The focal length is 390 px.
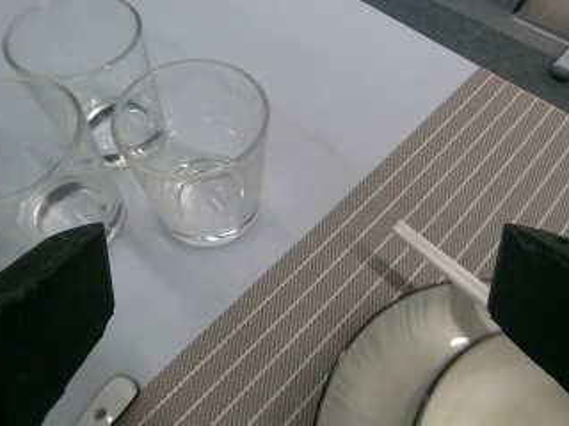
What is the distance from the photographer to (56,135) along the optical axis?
22.1 centimetres

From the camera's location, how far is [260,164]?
19.2 cm

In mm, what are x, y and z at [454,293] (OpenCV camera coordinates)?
(85, 41, 199)

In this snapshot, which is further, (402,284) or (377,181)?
(377,181)

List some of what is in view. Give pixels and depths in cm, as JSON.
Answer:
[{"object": "small plate", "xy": [411, 354], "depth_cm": 20.1}]

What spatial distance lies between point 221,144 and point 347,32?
177 millimetres

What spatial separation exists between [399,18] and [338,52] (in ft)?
4.14

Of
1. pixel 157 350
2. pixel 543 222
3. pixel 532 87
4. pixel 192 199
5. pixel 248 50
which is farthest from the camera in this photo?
pixel 532 87

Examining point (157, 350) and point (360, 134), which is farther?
point (360, 134)

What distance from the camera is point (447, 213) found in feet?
0.83

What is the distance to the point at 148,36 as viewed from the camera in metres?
0.33

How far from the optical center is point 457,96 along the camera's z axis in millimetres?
308

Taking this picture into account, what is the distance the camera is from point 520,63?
130.6 centimetres

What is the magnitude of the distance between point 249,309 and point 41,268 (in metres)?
0.16

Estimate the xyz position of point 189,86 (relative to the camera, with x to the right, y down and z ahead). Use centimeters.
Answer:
(-5.0, -6.7, 20.1)

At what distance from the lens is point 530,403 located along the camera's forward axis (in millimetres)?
166

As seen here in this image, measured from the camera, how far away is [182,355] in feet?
0.67

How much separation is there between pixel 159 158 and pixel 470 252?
0.21 m
